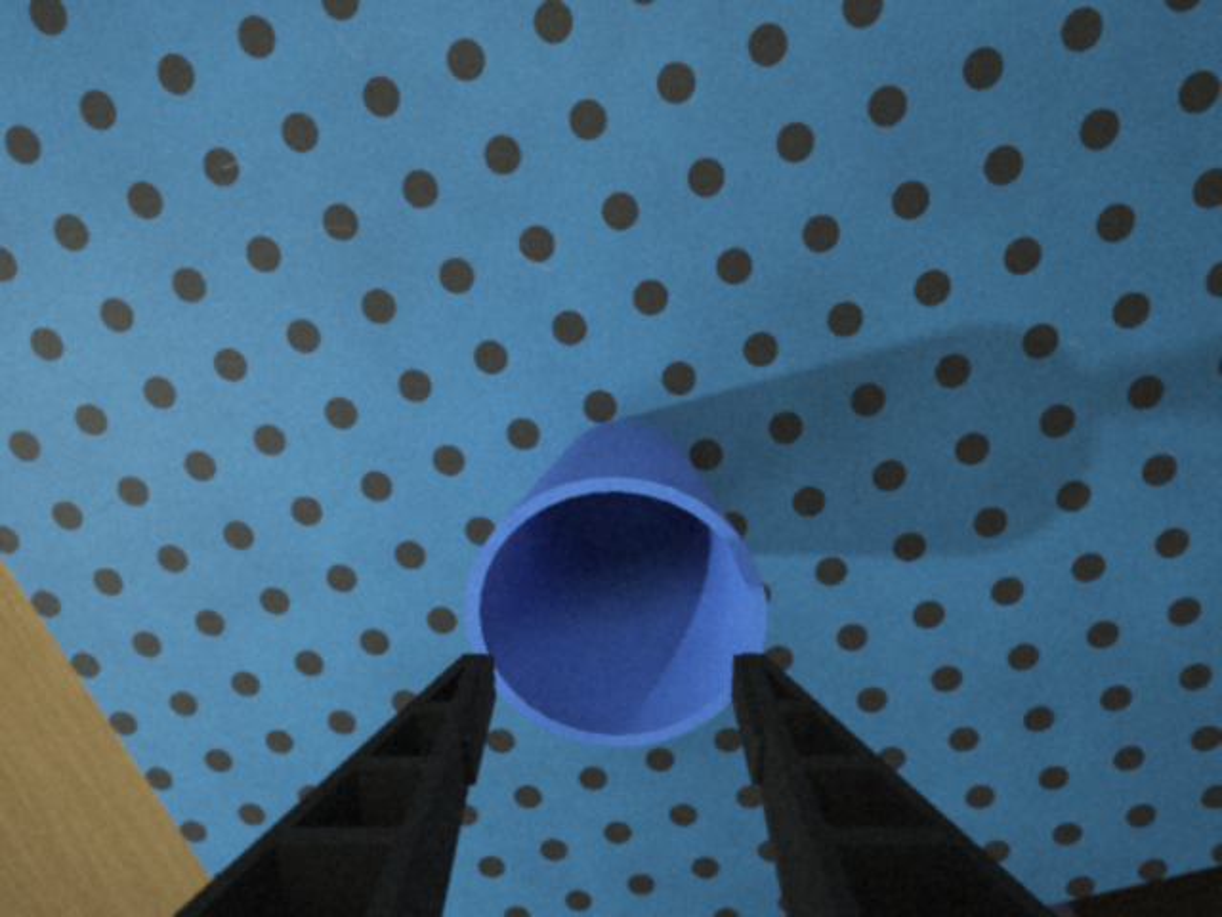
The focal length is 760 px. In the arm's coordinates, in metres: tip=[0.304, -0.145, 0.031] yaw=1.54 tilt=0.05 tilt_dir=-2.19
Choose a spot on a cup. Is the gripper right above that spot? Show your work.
Cup: at (617, 593)
Where the gripper would land: (626, 476)
Error right in the picture ≈ -0.002 m
Error up in the picture ≈ -0.028 m
Picture right, in the arm's axes = (cos(yaw), sin(yaw)) = (cos(1.54), sin(1.54)) = (0.031, 1.000)
Picture up, in the arm's axes = (-sin(yaw), cos(yaw)) = (-1.000, 0.031)
Move = error right · picture right + error up · picture up = -0.002 · (0.031, 1.000) + (-0.028) · (-1.000, 0.031) = (0.028, -0.003) m
Goal = tip + move = (0.304, -0.145) + (0.028, -0.003) = (0.332, -0.148) m
Distance to move = √(0.028² + (-0.003)²) = 0.028 m
Lined up (within 0.02 m)? 0.028 ≥ 0.02, so no
